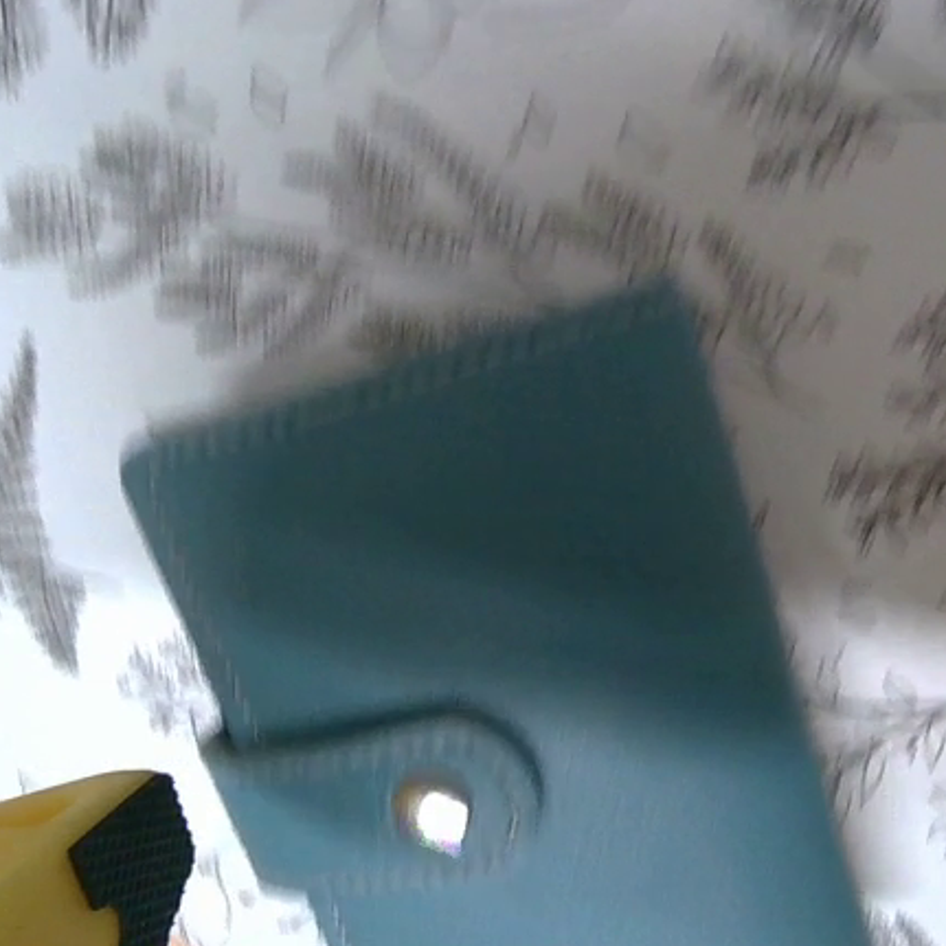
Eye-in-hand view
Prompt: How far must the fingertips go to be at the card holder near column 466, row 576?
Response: 3.0 cm

